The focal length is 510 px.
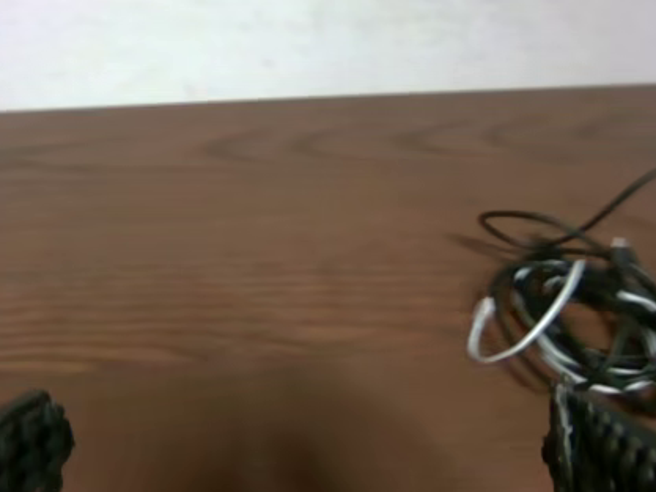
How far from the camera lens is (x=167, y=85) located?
1.819 feet

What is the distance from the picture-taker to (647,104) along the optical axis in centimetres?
60.2

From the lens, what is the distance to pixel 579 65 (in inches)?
24.32

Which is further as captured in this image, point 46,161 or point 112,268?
point 46,161

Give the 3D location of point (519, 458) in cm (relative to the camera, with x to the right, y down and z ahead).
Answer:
(10.5, 11.7, 28.4)

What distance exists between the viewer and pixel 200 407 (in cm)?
29.8

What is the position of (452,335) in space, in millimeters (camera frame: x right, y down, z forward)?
(82, 60, 344)

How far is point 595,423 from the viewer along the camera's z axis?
8.3 cm

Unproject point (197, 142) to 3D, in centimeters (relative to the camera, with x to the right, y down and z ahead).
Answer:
(-13.2, -10.4, 50.9)

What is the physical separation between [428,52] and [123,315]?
434mm

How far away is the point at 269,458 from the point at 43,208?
0.969ft

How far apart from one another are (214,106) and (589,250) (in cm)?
39.9

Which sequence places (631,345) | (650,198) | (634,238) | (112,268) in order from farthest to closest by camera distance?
(650,198) → (634,238) → (112,268) → (631,345)

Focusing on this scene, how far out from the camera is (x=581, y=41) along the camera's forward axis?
0.597 metres

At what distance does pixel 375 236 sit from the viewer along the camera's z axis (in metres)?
0.414

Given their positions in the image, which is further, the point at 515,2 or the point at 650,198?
the point at 515,2

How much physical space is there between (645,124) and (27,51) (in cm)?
66.1

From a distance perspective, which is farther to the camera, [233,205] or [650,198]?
[650,198]

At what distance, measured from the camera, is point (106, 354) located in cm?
32.2

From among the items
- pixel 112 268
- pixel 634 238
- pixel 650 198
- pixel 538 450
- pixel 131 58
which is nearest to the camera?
pixel 538 450

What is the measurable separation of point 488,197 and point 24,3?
1.559ft

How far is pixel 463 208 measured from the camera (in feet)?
1.460

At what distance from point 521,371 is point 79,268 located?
319mm
